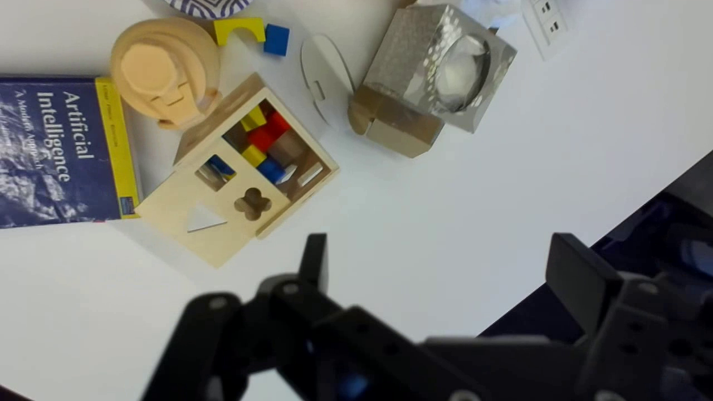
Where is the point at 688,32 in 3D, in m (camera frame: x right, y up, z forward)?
(0.583, 0.302, 0.728)

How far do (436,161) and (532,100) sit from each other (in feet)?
0.626

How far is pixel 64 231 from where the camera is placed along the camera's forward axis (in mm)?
553

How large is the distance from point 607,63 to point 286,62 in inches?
21.59

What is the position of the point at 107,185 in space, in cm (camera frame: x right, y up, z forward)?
(-31.6, 2.1, 51.2)

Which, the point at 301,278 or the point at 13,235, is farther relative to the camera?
the point at 13,235

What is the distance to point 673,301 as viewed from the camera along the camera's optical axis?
0.114 m

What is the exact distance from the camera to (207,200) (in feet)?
1.646

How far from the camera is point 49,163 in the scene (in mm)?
482

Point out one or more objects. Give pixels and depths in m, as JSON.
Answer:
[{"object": "wooden toy box", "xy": [223, 119], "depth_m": 0.455}, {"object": "blue book", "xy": [56, 150], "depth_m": 0.479}, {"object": "tan-yellow bottle", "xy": [162, 73], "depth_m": 0.318}, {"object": "tissue box", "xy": [429, 67], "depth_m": 0.458}]

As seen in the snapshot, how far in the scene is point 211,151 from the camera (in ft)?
1.514

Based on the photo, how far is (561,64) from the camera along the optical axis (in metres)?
0.674

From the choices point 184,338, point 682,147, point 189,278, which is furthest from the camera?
point 682,147

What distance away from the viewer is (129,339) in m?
0.648

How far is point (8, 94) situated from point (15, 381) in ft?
1.463

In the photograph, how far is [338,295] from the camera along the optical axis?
2.423ft

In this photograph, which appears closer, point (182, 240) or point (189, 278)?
point (182, 240)

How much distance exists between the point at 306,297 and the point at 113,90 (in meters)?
0.474
